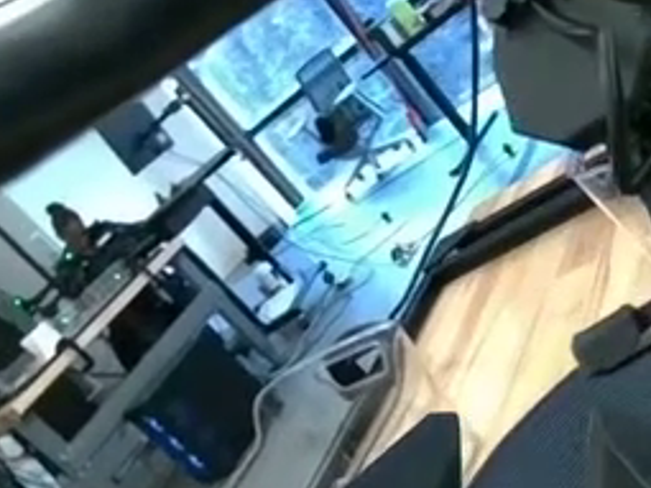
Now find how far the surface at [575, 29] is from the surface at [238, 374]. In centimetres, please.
~352 cm
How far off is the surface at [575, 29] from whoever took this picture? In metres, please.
~0.32 m
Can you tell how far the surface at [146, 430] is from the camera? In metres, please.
~3.50 m
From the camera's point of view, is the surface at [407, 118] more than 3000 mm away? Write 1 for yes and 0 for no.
1
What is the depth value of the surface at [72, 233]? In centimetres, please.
~412 cm
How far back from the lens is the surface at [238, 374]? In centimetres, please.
~374 cm
